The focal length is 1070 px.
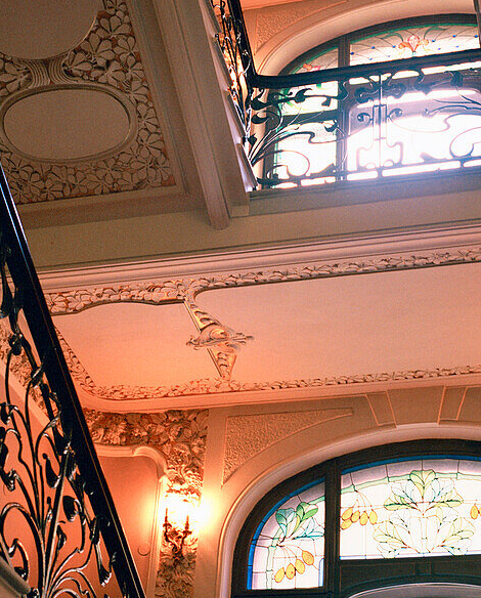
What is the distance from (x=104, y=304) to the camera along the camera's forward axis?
705 cm

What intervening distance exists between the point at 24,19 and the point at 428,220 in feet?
8.73

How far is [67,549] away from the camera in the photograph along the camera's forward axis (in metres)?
7.79

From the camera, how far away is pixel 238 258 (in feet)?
21.4

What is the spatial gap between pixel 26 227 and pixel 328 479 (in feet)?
9.73

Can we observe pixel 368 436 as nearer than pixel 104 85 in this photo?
No

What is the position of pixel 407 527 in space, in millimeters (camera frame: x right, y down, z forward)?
(1188, 1621, 7690)

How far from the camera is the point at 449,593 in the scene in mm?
7416

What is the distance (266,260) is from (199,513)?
7.44 ft

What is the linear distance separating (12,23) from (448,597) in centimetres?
476

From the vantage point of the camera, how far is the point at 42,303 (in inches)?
156

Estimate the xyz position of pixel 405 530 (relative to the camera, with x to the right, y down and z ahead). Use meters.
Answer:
(1.17, 1.64, 7.68)

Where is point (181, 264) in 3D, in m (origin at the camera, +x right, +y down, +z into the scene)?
(-0.36, -0.21, 6.56)

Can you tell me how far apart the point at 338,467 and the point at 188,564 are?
4.38 ft

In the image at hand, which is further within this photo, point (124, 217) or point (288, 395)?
point (288, 395)

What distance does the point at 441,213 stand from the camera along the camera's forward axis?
633cm

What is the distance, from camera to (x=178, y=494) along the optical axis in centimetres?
794

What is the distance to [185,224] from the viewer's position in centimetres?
666

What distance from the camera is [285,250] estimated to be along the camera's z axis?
6461 millimetres

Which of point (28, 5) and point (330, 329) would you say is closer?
point (28, 5)

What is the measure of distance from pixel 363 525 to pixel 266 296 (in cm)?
199
